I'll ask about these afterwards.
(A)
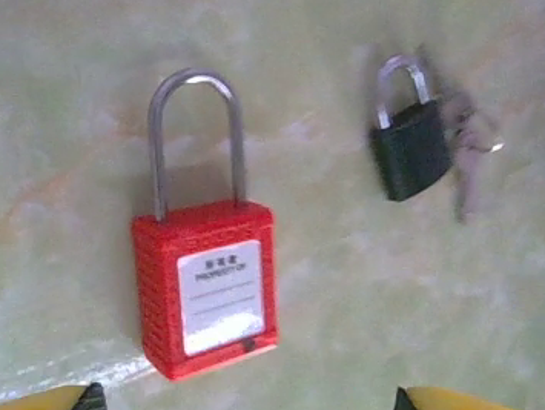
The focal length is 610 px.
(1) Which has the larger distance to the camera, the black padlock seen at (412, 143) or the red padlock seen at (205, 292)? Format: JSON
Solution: {"value": "black padlock"}
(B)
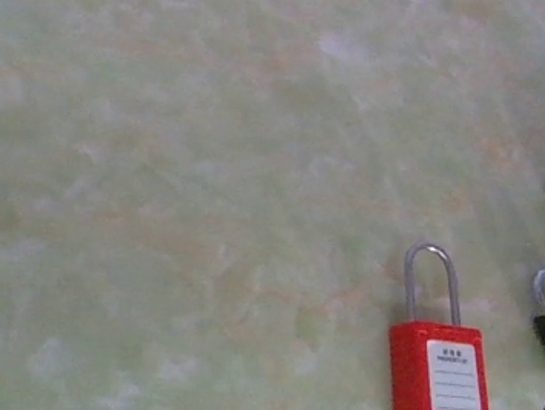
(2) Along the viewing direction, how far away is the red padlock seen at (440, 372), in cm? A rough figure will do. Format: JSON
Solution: {"value_cm": 27}
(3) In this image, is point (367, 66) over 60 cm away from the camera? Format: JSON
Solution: {"value": false}
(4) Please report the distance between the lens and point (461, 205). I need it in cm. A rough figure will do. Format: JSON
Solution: {"value_cm": 34}
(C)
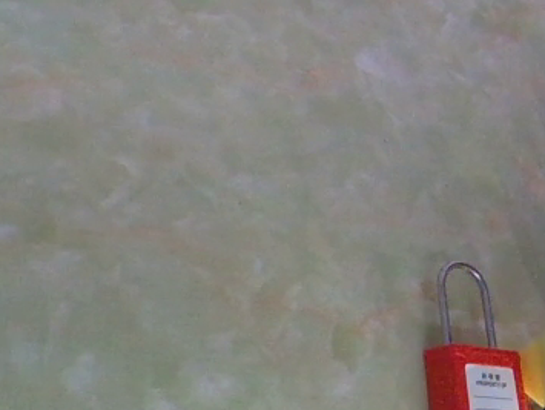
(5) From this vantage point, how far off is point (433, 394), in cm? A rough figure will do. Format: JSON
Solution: {"value_cm": 27}
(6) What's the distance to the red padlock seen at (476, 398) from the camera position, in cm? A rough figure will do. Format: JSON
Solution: {"value_cm": 26}
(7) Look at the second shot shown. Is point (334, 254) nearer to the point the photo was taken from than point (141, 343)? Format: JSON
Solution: {"value": false}
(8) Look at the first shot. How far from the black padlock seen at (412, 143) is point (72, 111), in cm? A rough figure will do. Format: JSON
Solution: {"value_cm": 12}
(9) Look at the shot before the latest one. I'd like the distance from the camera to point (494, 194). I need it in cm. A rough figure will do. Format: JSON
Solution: {"value_cm": 35}
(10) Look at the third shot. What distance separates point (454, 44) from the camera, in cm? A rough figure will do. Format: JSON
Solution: {"value_cm": 37}
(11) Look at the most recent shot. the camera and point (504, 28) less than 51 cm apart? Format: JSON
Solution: {"value": true}
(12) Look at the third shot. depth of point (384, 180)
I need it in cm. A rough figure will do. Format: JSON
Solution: {"value_cm": 31}
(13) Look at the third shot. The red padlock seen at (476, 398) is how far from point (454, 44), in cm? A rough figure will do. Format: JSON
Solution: {"value_cm": 21}
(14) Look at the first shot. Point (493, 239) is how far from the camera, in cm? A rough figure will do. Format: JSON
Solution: {"value_cm": 28}
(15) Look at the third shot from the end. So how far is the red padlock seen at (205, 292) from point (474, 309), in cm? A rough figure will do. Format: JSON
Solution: {"value_cm": 16}
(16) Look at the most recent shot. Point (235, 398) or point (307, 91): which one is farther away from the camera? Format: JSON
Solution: {"value": "point (307, 91)"}
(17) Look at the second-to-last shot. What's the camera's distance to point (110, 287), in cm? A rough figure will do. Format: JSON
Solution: {"value_cm": 23}
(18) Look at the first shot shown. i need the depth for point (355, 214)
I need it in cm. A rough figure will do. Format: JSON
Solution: {"value_cm": 23}
